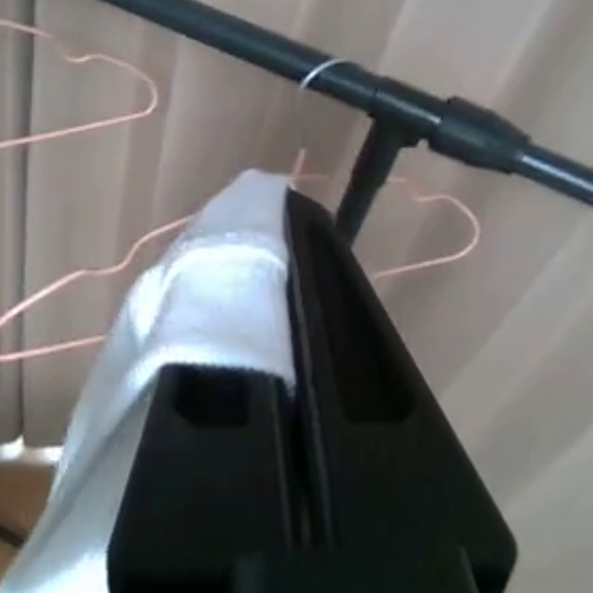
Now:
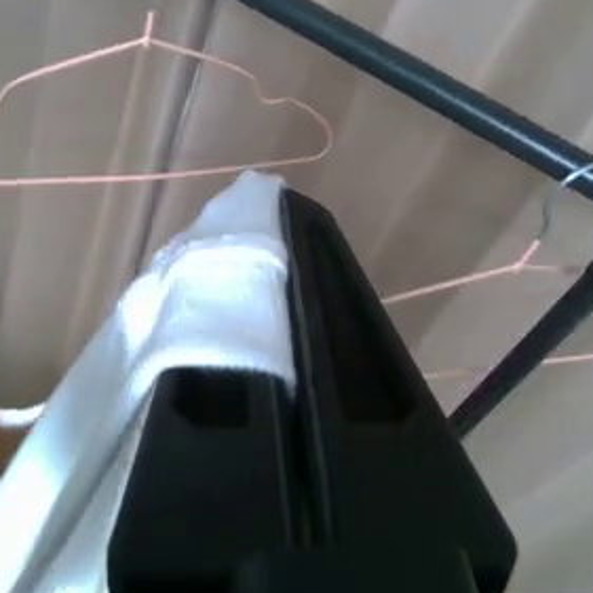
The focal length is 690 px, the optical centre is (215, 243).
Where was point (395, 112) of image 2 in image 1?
[227, 60]
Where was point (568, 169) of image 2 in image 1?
[306, 71]
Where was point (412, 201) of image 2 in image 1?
[263, 148]
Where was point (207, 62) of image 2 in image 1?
[41, 35]
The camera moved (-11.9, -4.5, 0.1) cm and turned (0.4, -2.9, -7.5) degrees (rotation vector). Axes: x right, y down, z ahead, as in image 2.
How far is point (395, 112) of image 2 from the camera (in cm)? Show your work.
Same point in image 1: (227, 60)
Lens distortion: small
Corrected for the turn = (227, 60) rotated by (-0.4, 2.9, 7.5) degrees = (285, 70)
Shift in x = 285 − 395 = -110 px
Pixels from centre = 285 − 215 = 70 px
Depth = (focal length × move right − pixels from centre × move ahead) ÷ shift = (690 × (-11.9) − 70 × 0.1) ÷ (-110) = (-8211 − 7) ÷ (-110) = -8218 ÷ (-110) = 74.7 cm
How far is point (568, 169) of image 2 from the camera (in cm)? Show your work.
Same point in image 1: (306, 71)
Lens distortion: small
Corrected for the turn = (306, 71) rotated by (-0.4, 2.9, 7.5) degrees = (363, 90)
Shift in x = 363 − 568 = -205 px
Pixels from centre = 363 − 215 = 148 px
Depth = (focal length × move right − pixels from centre × move ahead) ÷ shift = (690 × (-11.9) − 148 × 0.1) ÷ (-205) = (-8211 − 14.8) ÷ (-205) = -8225.8 ÷ (-205) = 40.1 cm
